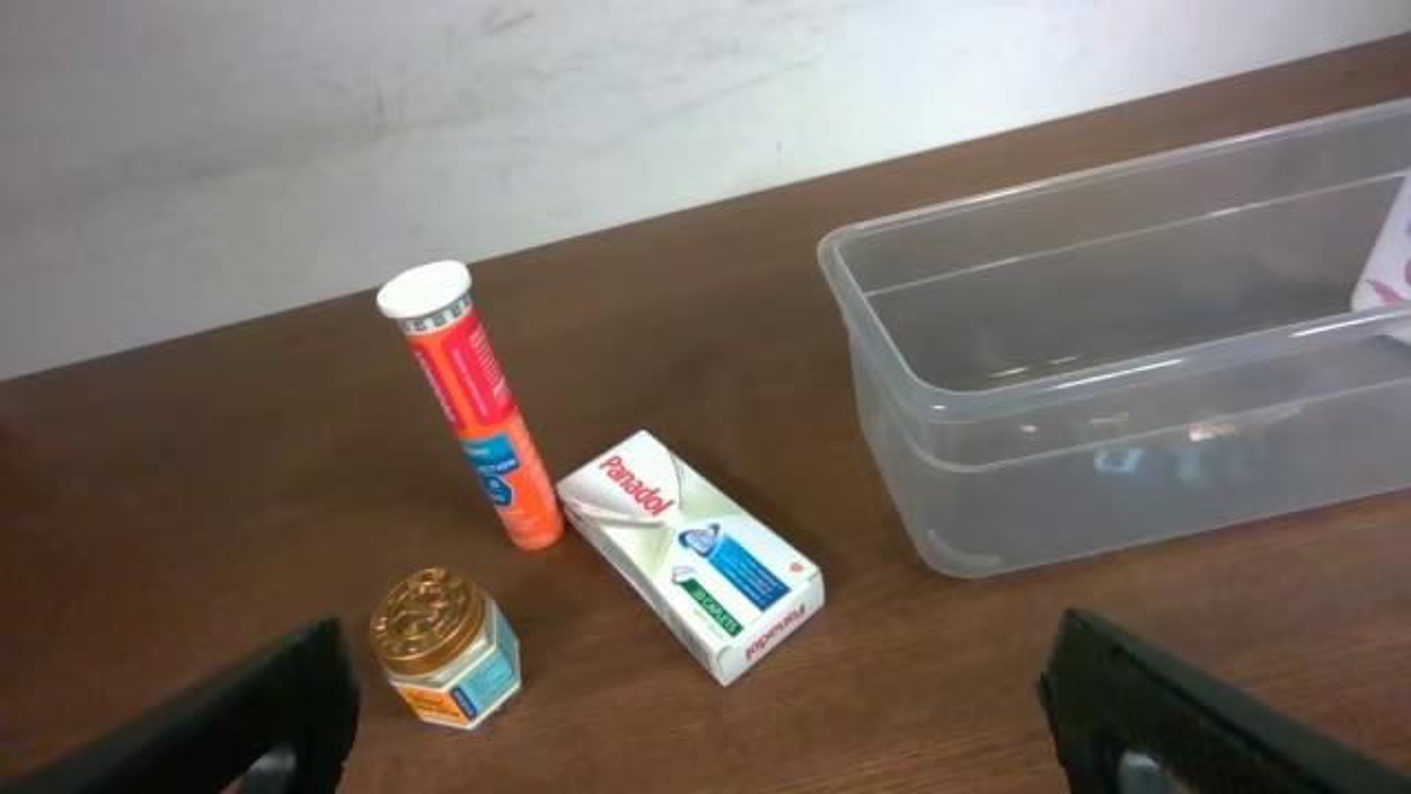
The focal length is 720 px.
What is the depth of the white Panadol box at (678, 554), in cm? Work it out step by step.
Actual size: about 5.1 cm
Endpoints: (640, 590), (735, 503)
Size in pixels = sqrt((735 - 640)^2 + (590 - 503)^2) = 129 px
Depth = focal length * actual size / size in pixels = 720 * 5.1 / 129 = 28.5 cm
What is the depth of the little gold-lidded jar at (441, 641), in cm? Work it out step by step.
Actual size: about 5.7 cm
Endpoints: (395, 587), (496, 706)
Size in pixels = sqrt((496 - 395)^2 + (706 - 587)^2) = 156 px
Depth = focal length * actual size / size in pixels = 720 * 5.7 / 156 = 26.3 cm
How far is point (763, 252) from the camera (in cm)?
52.0
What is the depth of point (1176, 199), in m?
0.30
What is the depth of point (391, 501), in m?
0.38
